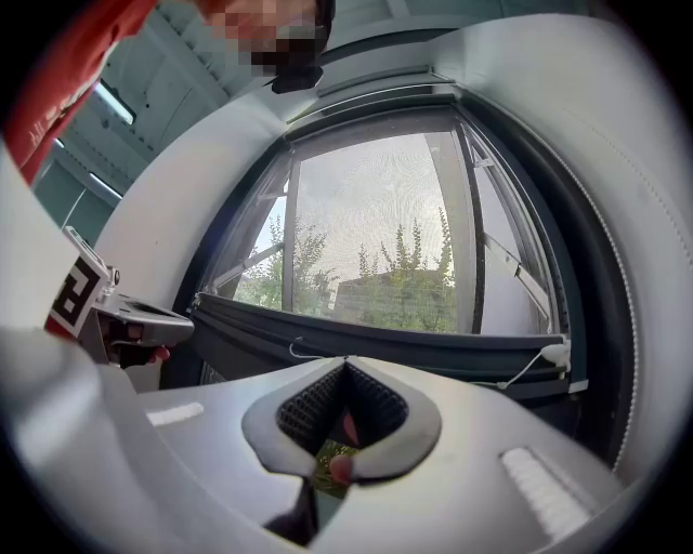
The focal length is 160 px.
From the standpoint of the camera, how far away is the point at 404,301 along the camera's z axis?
48.7cm

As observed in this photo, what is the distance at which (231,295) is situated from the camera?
0.456 meters

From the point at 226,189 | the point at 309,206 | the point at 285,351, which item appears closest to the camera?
the point at 285,351

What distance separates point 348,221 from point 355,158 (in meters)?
0.264

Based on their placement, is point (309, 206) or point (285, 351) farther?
point (309, 206)

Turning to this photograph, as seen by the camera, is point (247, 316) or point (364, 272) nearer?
point (247, 316)

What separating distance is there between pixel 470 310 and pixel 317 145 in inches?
32.18

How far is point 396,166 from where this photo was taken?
49.7 cm

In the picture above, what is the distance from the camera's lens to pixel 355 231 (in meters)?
0.554

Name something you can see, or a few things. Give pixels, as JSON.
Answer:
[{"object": "fine mesh screen", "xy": [379, 218]}]

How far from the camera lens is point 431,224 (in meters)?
0.460

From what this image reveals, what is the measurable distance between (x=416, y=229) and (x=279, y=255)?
0.513 meters

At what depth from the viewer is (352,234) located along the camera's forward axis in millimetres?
558

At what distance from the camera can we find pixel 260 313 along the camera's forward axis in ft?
0.743

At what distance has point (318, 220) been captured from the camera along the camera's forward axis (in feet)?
2.007

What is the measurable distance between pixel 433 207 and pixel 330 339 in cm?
49.8

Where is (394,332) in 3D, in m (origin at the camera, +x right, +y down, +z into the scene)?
(0.046, 0.051, 0.146)

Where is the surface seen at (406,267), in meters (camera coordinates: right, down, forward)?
(0.189, -0.030, 0.487)
